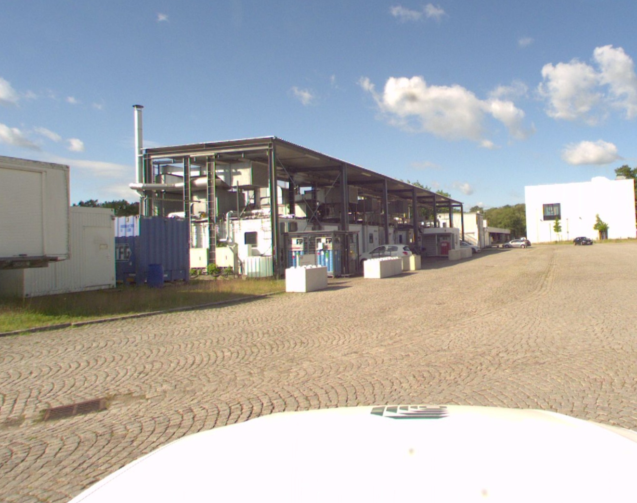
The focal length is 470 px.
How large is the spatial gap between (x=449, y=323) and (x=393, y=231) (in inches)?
1399

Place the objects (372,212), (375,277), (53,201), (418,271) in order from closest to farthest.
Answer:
1. (53,201)
2. (375,277)
3. (418,271)
4. (372,212)

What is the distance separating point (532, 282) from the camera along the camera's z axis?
16145 millimetres

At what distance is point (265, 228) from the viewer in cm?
2442

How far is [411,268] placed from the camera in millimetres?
26426

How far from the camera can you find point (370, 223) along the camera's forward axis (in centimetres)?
4130

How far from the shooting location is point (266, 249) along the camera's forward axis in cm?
2446

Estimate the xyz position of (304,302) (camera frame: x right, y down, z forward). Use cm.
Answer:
(-28, 142, 1375)

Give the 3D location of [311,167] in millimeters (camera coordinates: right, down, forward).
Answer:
(-222, -5791, 32989)

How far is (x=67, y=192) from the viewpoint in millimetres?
13435

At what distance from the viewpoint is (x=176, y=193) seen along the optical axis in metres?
28.3

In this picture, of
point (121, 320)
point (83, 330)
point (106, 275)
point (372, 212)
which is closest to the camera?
point (83, 330)

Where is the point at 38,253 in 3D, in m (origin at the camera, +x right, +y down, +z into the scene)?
(-6.65, 0.02, 12.91)

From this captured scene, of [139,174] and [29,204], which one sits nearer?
[29,204]

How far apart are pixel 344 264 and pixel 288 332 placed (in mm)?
14680

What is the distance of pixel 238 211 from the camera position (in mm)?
25798

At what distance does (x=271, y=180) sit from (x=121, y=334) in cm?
1455

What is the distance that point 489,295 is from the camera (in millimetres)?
13159

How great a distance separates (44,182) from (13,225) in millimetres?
1264

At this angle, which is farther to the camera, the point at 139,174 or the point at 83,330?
the point at 139,174

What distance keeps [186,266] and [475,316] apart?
14.7 metres

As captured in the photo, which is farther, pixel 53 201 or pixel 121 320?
pixel 53 201

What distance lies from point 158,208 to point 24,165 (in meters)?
15.1
